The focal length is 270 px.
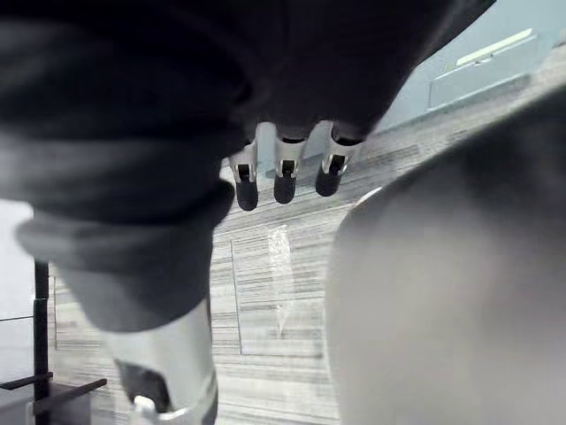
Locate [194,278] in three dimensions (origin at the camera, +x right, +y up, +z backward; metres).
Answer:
(-0.021, -0.014, -0.069)

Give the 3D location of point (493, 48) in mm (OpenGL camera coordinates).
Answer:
(363, 291, -430)

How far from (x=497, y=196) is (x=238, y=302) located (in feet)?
2.295

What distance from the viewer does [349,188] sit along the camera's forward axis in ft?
2.074

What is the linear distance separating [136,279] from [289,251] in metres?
0.644

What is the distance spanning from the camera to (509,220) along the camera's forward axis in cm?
13.9

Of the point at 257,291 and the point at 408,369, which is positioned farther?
the point at 257,291

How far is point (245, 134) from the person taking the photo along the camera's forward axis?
6.7cm

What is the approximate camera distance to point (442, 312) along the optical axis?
15.2 cm

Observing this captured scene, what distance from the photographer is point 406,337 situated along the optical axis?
16.4cm

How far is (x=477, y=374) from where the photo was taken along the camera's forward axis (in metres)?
0.137

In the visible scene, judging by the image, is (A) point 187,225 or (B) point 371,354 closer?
(A) point 187,225

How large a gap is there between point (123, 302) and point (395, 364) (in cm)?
16.9

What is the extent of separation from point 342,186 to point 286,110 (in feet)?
1.931

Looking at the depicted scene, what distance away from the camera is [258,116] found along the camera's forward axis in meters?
0.072

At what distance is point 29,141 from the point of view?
0.134 ft

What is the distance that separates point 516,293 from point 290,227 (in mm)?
572

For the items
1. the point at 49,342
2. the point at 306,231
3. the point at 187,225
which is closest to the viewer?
the point at 187,225

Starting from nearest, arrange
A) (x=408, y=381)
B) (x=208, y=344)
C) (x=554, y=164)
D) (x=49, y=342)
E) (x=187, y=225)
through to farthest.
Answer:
(x=187, y=225), (x=208, y=344), (x=554, y=164), (x=408, y=381), (x=49, y=342)

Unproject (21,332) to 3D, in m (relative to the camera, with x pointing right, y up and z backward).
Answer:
(-1.048, -0.451, -1.081)

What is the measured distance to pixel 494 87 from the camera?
0.513 metres

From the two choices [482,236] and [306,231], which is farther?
[306,231]
